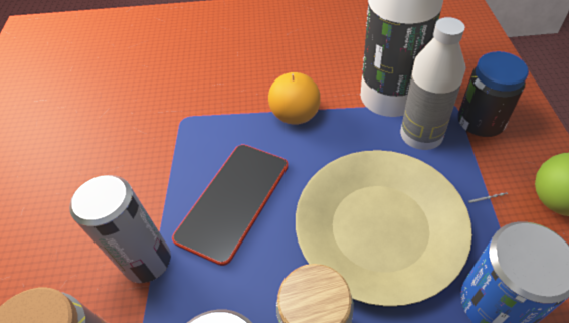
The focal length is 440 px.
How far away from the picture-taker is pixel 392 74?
0.55m

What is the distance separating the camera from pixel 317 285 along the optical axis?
0.37m

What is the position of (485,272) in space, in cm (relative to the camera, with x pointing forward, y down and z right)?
(37.5, 9.8, 17.8)

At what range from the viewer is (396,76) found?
0.55 meters

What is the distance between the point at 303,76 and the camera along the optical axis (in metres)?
0.58

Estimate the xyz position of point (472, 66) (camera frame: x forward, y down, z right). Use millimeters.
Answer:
(665, -149, 297)

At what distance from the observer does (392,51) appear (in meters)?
0.52

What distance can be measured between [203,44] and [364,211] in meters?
0.41

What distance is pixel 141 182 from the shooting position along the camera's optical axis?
0.58 meters

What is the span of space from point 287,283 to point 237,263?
0.13 metres

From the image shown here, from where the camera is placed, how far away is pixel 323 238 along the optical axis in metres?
0.49

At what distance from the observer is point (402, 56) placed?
1.726ft

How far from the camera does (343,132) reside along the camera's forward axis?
1.969 ft

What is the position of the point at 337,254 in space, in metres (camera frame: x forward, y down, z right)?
(0.484, 0.103, 0.059)
